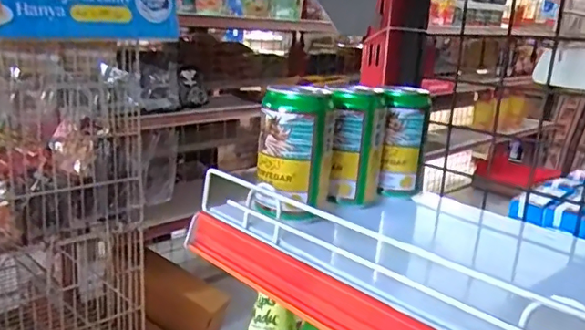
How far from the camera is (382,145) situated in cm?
51.1

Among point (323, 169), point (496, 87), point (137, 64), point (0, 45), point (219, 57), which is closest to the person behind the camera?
point (323, 169)

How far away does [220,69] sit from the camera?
5.836ft

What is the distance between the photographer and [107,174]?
3.523 feet

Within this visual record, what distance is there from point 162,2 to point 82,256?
0.54 meters

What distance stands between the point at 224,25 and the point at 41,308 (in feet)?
3.17

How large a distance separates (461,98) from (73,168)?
2202mm

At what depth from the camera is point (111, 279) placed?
1.12m

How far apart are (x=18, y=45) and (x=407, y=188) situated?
70.7 centimetres

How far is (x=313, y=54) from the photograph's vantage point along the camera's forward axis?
2008 millimetres

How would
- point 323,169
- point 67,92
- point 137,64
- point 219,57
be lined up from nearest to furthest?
point 323,169
point 67,92
point 137,64
point 219,57

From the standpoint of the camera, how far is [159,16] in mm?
1077

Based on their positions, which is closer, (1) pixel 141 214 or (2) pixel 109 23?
(2) pixel 109 23

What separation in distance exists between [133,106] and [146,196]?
0.651ft

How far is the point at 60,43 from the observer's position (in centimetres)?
94.2

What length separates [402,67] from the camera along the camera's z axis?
2.029 ft

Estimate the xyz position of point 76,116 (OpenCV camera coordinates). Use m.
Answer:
(-0.423, -0.095, 1.028)

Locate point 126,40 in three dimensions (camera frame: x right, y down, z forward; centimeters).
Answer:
(-32.9, -24.6, 104.0)

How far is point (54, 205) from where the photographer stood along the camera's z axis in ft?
3.26

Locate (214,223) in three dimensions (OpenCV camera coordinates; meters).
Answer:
(-0.070, 0.053, 0.472)

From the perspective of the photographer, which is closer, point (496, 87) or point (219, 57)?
point (219, 57)

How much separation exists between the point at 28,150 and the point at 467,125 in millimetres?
2286

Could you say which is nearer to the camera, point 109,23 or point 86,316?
point 109,23
